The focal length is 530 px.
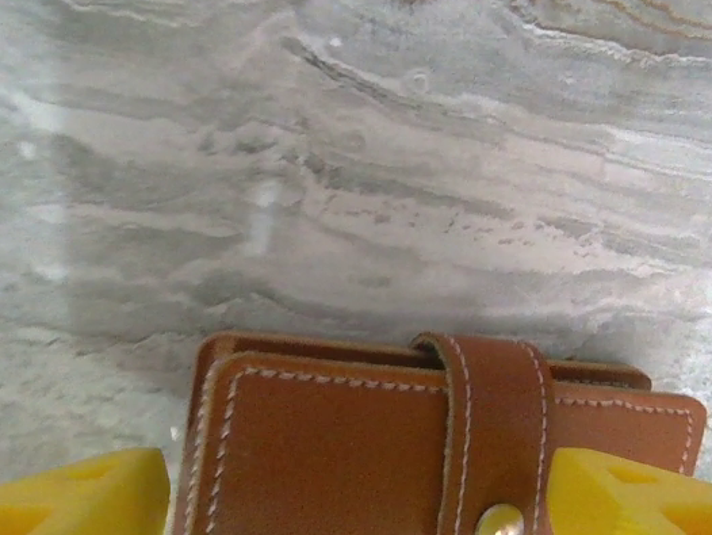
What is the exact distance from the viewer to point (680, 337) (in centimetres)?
13.1

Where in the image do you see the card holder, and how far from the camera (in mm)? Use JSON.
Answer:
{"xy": [318, 482], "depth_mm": 85}

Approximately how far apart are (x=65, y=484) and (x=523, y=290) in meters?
0.092

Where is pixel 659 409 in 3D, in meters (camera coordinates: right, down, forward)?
(0.062, 0.029, 0.108)

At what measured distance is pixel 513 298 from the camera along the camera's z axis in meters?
0.115

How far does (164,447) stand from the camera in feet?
0.326

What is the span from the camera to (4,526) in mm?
70

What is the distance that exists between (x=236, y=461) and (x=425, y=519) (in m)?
0.035

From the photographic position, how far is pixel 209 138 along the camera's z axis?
90mm

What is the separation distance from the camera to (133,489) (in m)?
0.079

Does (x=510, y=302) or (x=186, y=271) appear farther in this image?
(x=510, y=302)

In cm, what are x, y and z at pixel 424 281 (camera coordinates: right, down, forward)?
(1.4, 0.3, 10.8)

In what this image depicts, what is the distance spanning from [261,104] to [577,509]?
0.083m

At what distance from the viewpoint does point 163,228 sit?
0.299ft

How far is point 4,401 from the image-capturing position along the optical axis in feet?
0.293

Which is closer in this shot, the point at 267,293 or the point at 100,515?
the point at 100,515

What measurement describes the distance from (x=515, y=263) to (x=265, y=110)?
60 millimetres

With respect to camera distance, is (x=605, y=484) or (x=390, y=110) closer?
(x=605, y=484)
